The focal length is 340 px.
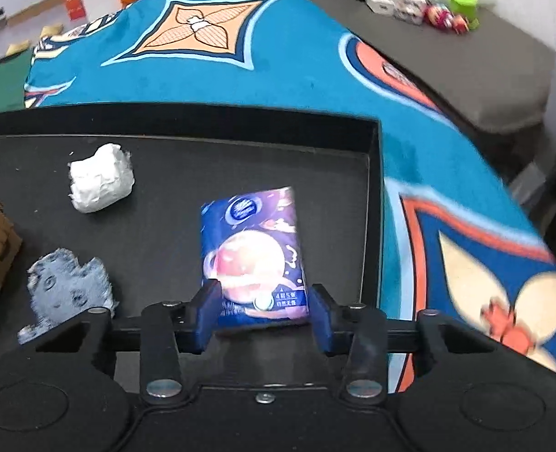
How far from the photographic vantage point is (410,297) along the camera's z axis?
176 mm

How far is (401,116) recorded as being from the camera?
0.249 meters

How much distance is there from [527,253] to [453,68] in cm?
28.0

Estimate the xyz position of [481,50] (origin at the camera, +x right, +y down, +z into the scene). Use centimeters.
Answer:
(31.4, -26.0, 40.1)

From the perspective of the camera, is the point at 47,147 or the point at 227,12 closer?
the point at 47,147

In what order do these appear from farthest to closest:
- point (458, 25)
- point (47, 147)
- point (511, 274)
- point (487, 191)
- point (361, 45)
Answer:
1. point (458, 25)
2. point (361, 45)
3. point (47, 147)
4. point (487, 191)
5. point (511, 274)

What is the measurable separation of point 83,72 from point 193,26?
0.486 ft

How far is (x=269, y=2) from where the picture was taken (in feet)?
1.249

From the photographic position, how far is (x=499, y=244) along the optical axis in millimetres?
189

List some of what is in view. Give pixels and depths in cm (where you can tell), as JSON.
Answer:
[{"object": "white crumpled wad", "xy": [100, 178], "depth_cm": 19.8}, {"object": "small grey-blue plush", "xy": [70, 281], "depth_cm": 16.7}, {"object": "black tray", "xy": [173, 121], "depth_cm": 23.7}, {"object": "purple-and-blue tissue pack", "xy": [255, 253]}, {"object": "teal patterned blanket", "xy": [255, 39], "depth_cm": 33.3}]

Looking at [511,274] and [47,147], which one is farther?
[47,147]

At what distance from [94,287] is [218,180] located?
10.6 centimetres

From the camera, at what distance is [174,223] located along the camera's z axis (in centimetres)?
20.8

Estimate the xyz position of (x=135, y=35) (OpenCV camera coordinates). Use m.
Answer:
(-0.185, -0.246, 0.367)

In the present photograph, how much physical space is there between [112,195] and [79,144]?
0.096 meters

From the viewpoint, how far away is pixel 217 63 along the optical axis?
0.312 metres

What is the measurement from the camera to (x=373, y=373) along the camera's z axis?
0.064 meters

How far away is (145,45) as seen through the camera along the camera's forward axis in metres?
0.351
